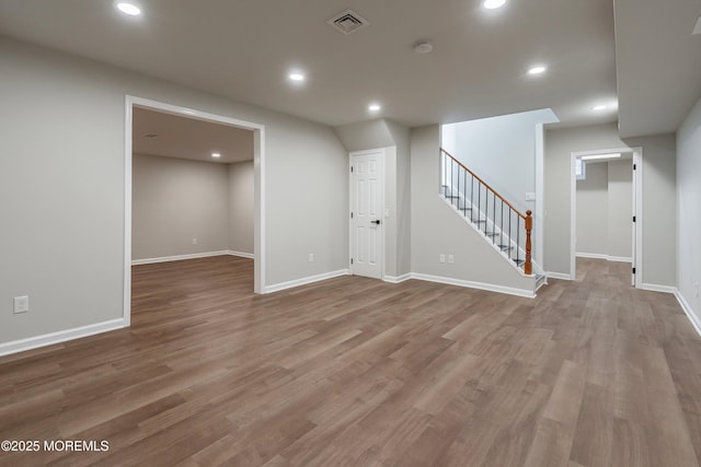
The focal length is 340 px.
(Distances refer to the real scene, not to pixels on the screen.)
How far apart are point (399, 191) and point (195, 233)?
18.7ft

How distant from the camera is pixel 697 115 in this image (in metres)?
3.51

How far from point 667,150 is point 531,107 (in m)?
2.17

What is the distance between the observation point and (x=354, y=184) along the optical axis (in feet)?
20.0

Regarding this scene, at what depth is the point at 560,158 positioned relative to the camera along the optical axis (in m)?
5.83

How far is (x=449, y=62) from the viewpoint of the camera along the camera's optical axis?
126 inches

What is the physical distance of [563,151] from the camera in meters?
5.80

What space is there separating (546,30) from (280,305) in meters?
3.75

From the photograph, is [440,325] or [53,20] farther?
[440,325]

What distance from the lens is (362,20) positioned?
8.16 ft

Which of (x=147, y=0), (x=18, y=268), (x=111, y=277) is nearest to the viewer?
(x=147, y=0)

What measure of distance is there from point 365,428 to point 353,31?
8.97 feet

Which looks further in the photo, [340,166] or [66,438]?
[340,166]

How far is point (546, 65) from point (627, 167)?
6325mm

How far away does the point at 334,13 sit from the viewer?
95.1 inches

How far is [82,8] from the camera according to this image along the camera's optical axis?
2365 mm

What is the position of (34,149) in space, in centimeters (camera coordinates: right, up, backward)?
(-266, 71, -288)

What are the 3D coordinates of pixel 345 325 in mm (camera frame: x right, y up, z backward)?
(-51, -945, -3518)

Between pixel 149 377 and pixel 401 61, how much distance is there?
3328 mm

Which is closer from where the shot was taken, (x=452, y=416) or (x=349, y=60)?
(x=452, y=416)

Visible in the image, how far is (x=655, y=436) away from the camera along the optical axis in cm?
180

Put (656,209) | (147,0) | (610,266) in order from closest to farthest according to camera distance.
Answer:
(147,0), (656,209), (610,266)

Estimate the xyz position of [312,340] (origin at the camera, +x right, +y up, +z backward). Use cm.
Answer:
(-34, -98, -311)
